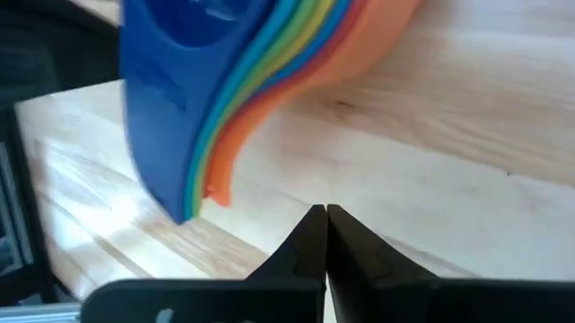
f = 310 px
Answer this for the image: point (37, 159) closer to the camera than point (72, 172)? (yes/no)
no
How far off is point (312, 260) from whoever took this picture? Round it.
about 7 cm
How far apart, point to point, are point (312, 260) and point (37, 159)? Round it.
about 43 cm
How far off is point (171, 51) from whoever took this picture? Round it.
about 8 cm
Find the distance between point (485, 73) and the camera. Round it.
about 10 cm
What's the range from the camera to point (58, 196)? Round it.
about 36 cm
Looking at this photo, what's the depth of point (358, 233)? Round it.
about 8 cm
